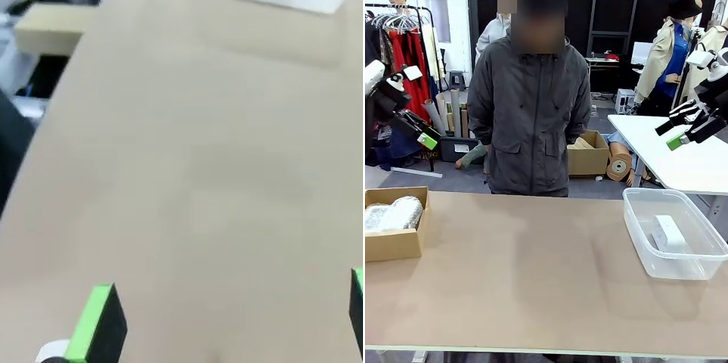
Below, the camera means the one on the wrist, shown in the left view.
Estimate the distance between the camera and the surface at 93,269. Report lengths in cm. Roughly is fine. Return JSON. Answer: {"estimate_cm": 46}
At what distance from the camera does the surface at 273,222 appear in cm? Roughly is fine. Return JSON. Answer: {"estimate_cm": 48}
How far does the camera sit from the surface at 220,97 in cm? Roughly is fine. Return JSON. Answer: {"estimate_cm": 57}
